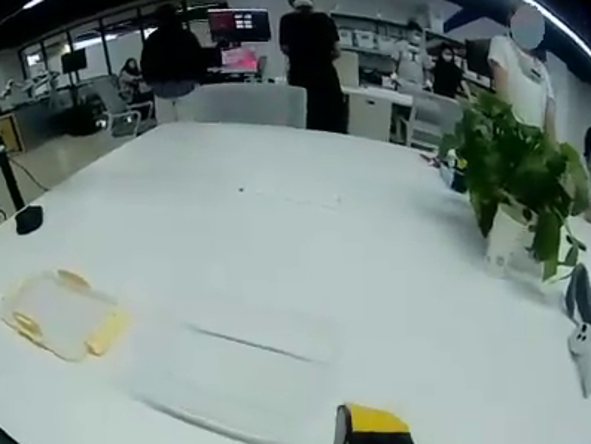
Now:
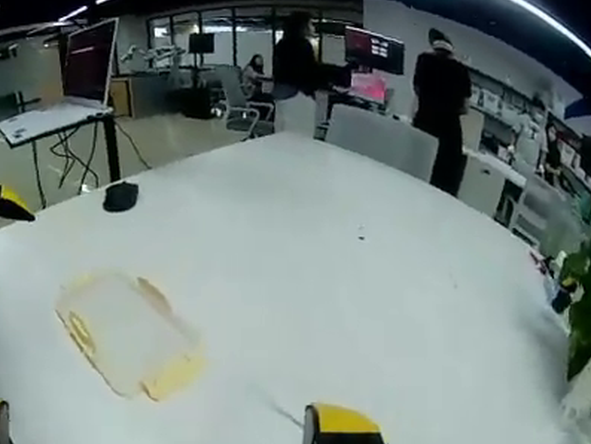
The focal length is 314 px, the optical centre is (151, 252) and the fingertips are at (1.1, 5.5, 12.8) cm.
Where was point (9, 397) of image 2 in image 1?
out of view
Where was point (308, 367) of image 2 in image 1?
[221, 295]
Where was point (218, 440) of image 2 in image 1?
[156, 366]
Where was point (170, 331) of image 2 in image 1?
[95, 303]
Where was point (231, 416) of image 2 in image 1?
[163, 346]
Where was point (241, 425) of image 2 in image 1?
[173, 350]
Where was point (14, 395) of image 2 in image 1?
out of view
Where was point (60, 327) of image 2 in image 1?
[8, 329]
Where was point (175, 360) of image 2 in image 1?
[105, 322]
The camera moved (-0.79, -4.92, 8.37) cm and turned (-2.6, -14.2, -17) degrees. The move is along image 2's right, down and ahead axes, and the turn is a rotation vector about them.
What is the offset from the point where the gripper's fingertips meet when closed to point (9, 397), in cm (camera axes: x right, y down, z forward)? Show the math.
In image 1: out of view, so can't triangulate
Depth ≈ 27.8 cm
Right of the camera ≈ -14.7 cm
Down from the camera ≈ 15.1 cm
Offset = (right, down, depth) - fingertips = (-14.7, 15.1, 27.8) - (1.1, 5.5, 12.8) = (-15.8, 9.6, 15.0) cm
Would the fingertips close on that exact spot? no
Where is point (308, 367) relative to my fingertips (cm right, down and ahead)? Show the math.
In image 1: (221, 295)
Lens distortion: too large to triangulate
Depth ≈ 28.8 cm
Right of the camera ≈ 16.8 cm
Down from the camera ≈ 12.3 cm
Offset = (right, down, depth) - fingertips = (16.8, 12.3, 28.8) - (1.1, 5.5, 12.8) = (15.7, 6.8, 16.0) cm
Would the fingertips close on that exact spot? no
